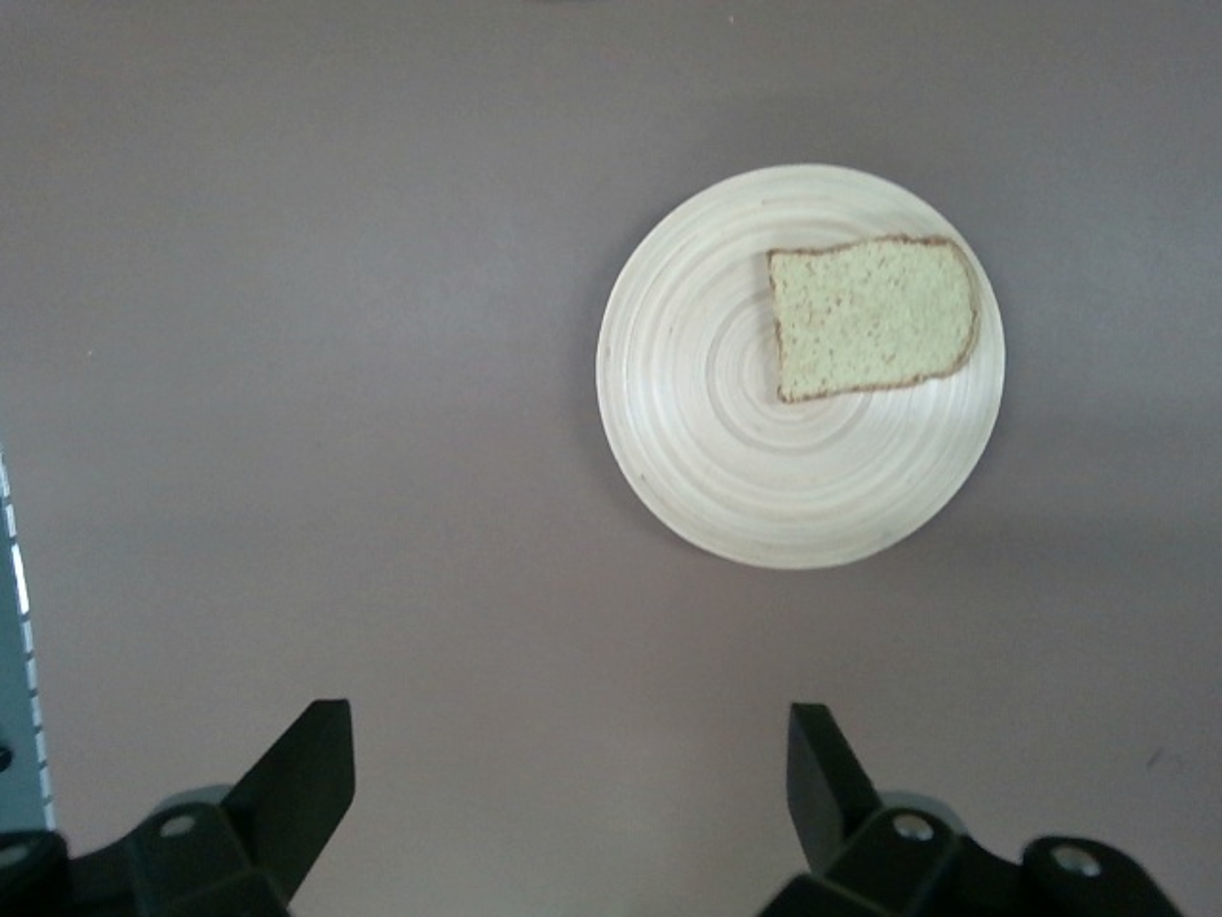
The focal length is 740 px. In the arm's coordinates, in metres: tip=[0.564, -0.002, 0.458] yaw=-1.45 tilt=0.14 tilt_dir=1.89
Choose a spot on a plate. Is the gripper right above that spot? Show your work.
Plate: at (766, 482)
Spot straight below the gripper: (678, 481)
Gap right in the image ≈ 0.070 m
Gap up in the image ≈ -0.002 m
Image right, in the arm's axes = (cos(yaw), sin(yaw)) = (cos(-1.45), sin(-1.45)) = (0.121, -0.993)
Image up, in the arm's axes = (-sin(yaw), cos(yaw)) = (0.993, 0.121)
Move = gap right × image right + gap up × image up = 0.070 × (0.121, -0.993) + (-0.002) × (0.993, 0.121) = (0.006, -0.070) m
New position = tip + move = (0.564, -0.002) + (0.006, -0.070) = (0.570, -0.072) m
Length of the move = √(0.006² + (-0.070)²) = 0.070 m
Lined up (within 0.02 m)? 0.070 ≥ 0.02, so no
